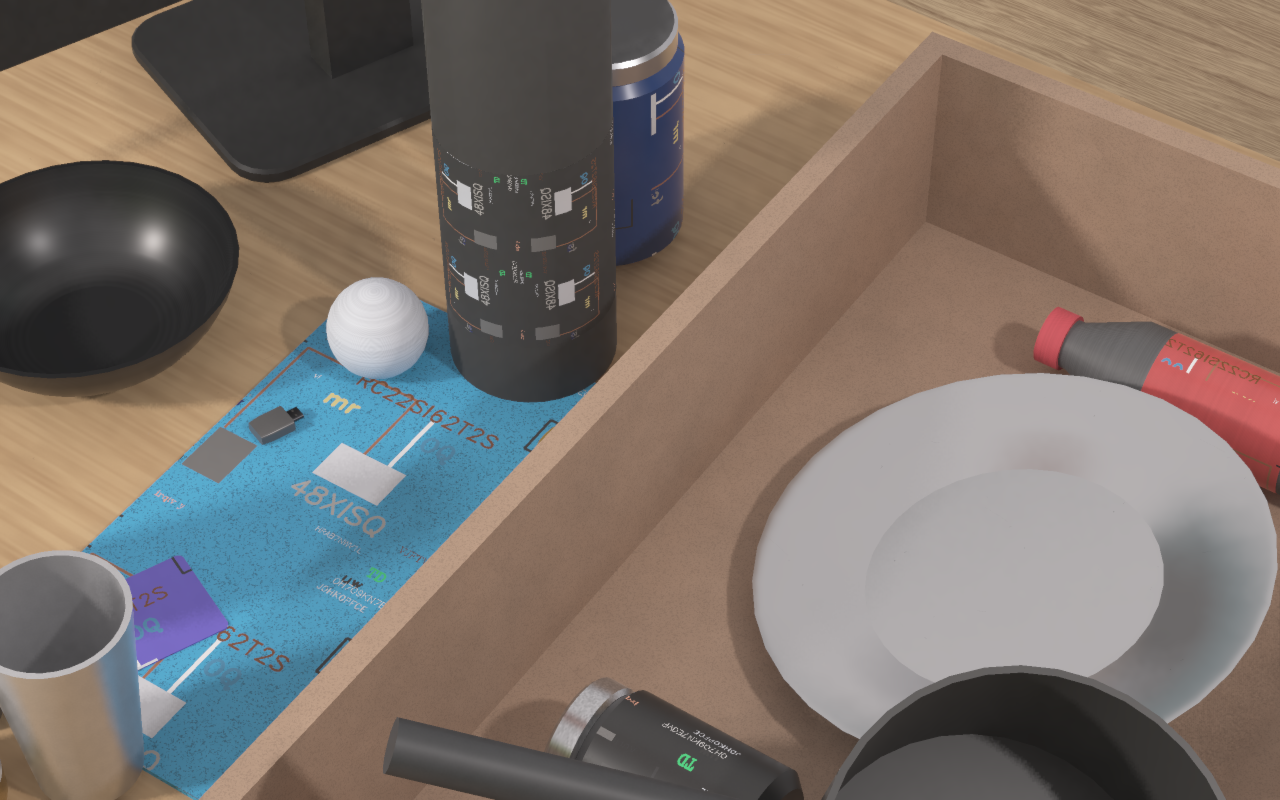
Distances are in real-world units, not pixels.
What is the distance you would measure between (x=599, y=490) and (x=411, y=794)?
0.535 feet

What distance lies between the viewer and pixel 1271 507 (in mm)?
1272

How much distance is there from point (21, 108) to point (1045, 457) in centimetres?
64.0

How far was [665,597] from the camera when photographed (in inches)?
48.59

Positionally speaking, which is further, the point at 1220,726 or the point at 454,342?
the point at 454,342

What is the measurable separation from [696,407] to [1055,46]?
1.703m

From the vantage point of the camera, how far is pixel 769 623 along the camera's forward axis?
1196 millimetres

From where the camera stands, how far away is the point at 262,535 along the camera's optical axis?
1263 mm

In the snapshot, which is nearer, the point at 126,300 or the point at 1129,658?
the point at 1129,658

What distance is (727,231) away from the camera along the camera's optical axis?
1.418 m

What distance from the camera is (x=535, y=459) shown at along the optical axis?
113.8 centimetres

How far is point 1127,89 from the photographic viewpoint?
9.165 ft

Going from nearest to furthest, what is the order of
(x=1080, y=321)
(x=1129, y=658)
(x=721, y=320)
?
(x=1129, y=658), (x=721, y=320), (x=1080, y=321)

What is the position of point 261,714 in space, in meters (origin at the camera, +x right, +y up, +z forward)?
(-0.175, -0.145, 1.188)

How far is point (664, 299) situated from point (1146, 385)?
266mm

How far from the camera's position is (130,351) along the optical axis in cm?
135.1

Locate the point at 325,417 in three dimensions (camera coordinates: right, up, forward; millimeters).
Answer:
(-161, -9, 1318)
